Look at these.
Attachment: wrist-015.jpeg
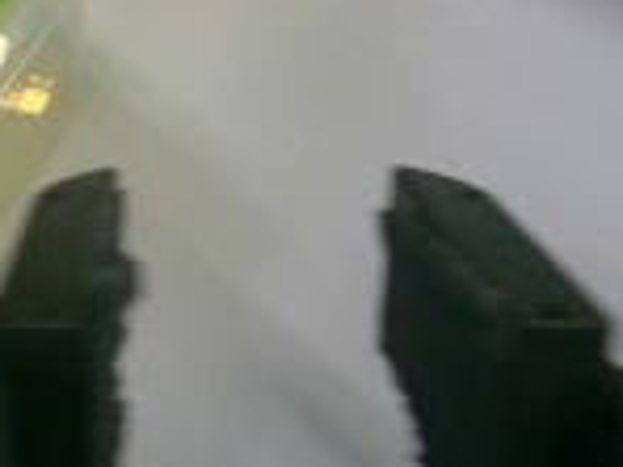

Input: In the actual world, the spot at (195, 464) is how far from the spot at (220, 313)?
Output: Approx. 0.024 metres.
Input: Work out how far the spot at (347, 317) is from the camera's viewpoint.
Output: Approx. 0.149 metres.
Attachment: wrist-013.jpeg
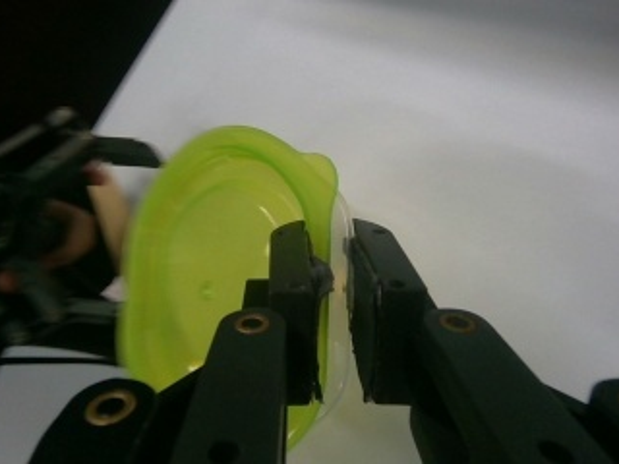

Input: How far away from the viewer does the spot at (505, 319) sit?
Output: Approx. 0.138 metres.
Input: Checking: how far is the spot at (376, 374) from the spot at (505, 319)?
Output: Approx. 0.078 metres.
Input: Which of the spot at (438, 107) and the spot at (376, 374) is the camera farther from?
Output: The spot at (438, 107).
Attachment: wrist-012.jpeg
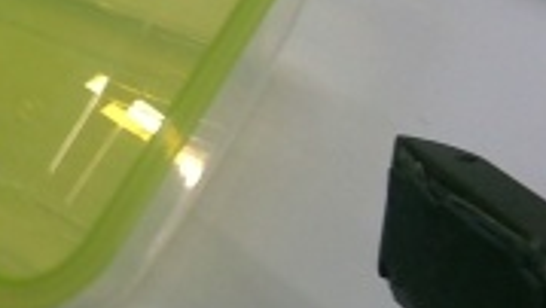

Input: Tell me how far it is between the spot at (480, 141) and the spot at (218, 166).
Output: Approx. 0.065 metres.
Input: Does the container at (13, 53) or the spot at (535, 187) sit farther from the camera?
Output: The container at (13, 53).
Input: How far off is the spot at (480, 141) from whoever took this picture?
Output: Approx. 0.177 metres.
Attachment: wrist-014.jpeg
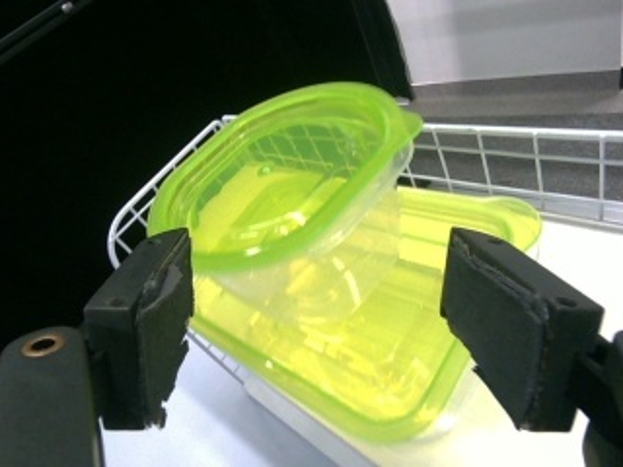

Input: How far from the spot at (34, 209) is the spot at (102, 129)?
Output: Approx. 0.271 metres.
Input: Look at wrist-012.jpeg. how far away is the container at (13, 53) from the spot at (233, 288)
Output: Approx. 0.110 metres.
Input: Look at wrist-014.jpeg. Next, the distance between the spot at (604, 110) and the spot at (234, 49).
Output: Approx. 1.214 metres.
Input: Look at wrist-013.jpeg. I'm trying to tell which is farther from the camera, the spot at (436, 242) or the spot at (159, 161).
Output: The spot at (159, 161).
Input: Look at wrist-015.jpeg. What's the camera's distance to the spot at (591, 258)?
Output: Approx. 0.154 metres.
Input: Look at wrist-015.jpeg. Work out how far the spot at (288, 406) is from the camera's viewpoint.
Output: Approx. 0.144 metres.
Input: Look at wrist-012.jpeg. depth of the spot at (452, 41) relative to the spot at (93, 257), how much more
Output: Approx. 0.030 metres.
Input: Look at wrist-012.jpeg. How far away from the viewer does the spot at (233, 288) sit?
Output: Approx. 0.166 metres.
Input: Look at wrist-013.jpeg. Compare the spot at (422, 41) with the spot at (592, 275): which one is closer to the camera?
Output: The spot at (592, 275).
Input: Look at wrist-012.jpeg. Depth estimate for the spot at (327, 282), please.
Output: Approx. 0.165 metres.
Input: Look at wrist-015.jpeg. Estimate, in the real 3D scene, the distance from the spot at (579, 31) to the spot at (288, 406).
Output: Approx. 0.086 metres.
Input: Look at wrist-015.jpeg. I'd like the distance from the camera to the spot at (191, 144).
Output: Approx. 0.162 metres.
